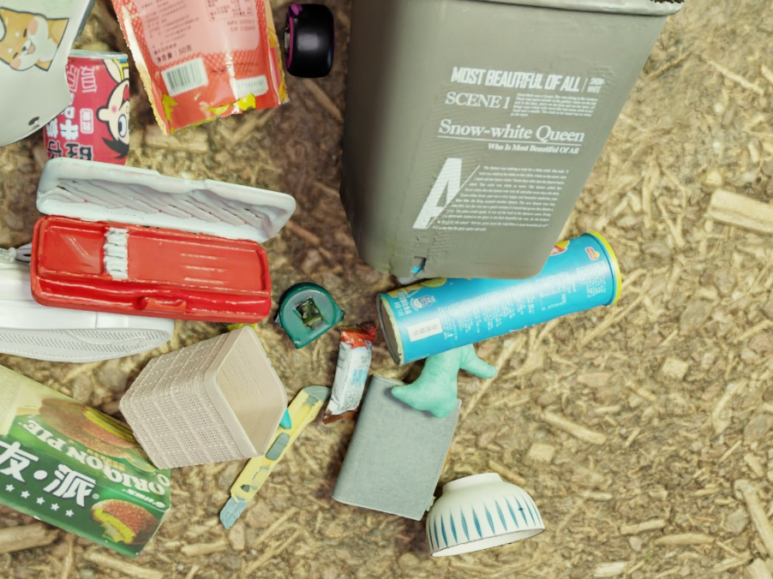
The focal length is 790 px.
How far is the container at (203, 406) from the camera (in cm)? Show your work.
Opposite edges: (132, 431), (280, 379)
Actual span across the view ≈ 13.8 cm
Span in the image = √((280 - 132)² + (431 - 379)²) = 157 px
Distance = focal length × actual span / span in the image = 790 × 13.8 / 157 = 69.4 cm
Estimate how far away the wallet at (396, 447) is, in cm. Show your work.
Opposite edges: (400, 382), (361, 507)
Actual span across the view ≈ 13.1 cm
Span in the image = √((400 - 361)² + (507 - 382)²) = 131 px
Distance = focal length × actual span / span in the image = 790 × 13.1 / 131 = 79.0 cm
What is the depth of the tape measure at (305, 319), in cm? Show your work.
Opposite edges: (281, 327), (328, 292)
Actual span across the view ≈ 5.4 cm
Span in the image = √((328 - 281)² + (327 - 292)²) = 59 px
Distance = focal length × actual span / span in the image = 790 × 5.4 / 59 = 72.3 cm
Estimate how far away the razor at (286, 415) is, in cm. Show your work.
Opposite edges: (234, 323), (291, 427)
Actual span across the view ≈ 11.2 cm
Span in the image = √((291 - 234)² + (427 - 323)²) = 119 px
Distance = focal length × actual span / span in the image = 790 × 11.2 / 119 = 74.4 cm
